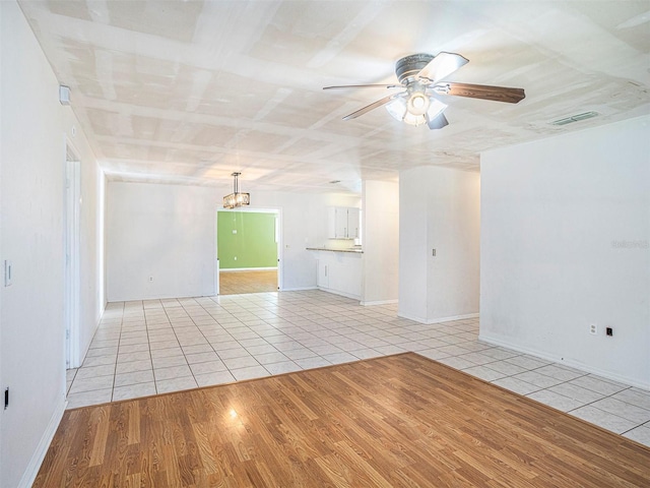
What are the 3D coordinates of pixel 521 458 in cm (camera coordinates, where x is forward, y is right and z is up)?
(215, 114, -125)

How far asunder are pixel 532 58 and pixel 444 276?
12.2 ft

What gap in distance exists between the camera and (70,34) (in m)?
1.95

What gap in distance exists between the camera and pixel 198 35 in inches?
77.0

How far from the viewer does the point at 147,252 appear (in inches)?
295

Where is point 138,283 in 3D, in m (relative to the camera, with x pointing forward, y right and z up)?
(7.39, -3.74, -0.78)

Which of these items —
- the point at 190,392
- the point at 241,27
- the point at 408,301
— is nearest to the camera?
the point at 241,27

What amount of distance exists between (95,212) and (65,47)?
11.1 feet

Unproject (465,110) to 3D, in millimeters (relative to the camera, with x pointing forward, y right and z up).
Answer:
(3045, 1162, 1104)

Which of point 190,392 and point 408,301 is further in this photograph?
point 408,301

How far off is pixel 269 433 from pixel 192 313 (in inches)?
165

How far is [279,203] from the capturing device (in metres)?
8.64

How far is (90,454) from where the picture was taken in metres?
2.15

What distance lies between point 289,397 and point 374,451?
944 mm

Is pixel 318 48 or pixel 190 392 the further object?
pixel 190 392

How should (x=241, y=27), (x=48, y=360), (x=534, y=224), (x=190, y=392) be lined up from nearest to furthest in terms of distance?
(x=241, y=27)
(x=48, y=360)
(x=190, y=392)
(x=534, y=224)

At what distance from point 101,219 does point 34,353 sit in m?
4.43

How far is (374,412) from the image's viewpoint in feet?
8.91

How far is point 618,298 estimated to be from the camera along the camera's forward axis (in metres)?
3.34

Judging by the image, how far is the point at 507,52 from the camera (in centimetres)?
210

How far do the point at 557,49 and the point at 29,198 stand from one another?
2968mm

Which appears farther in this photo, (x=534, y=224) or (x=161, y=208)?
(x=161, y=208)

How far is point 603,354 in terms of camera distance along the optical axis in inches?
135
